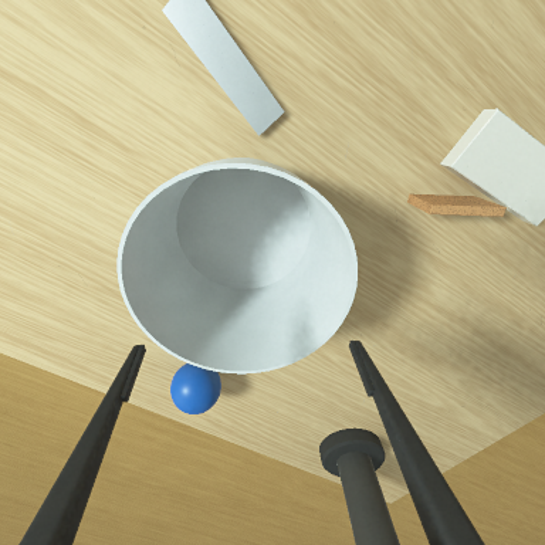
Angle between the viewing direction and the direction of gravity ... 28 deg
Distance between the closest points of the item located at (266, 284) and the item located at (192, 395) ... 9 cm
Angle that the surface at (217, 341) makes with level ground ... 86 deg
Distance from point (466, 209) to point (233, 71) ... 20 cm
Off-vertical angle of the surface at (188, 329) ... 4 deg
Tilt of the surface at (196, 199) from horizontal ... 0 deg
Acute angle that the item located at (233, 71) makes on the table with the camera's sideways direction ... 51 deg
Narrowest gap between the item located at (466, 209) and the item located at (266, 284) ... 8 cm
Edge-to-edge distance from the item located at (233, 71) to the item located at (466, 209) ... 13 cm
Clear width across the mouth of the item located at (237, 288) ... 14 cm
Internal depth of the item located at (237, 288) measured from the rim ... 10 cm
